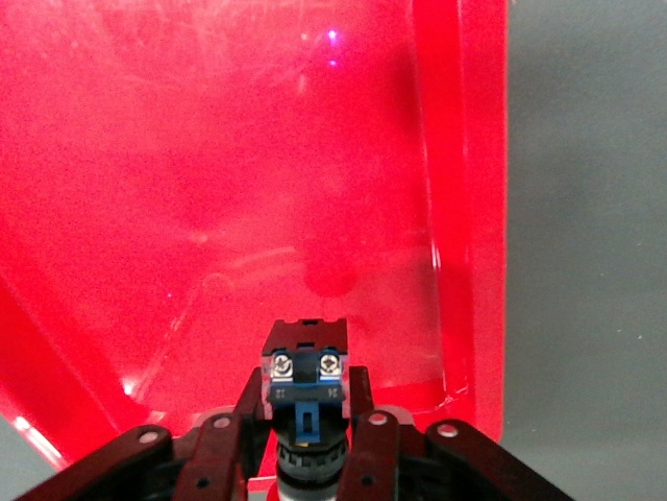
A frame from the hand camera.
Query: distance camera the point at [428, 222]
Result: 7.2 inches
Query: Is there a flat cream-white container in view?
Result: no
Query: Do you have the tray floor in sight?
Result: yes
